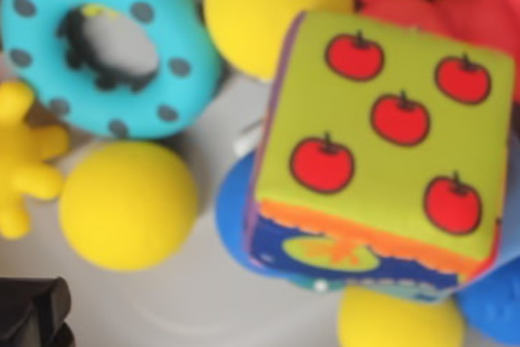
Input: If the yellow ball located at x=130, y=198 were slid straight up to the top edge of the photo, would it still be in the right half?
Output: No.
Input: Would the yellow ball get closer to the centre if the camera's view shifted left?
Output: Yes.
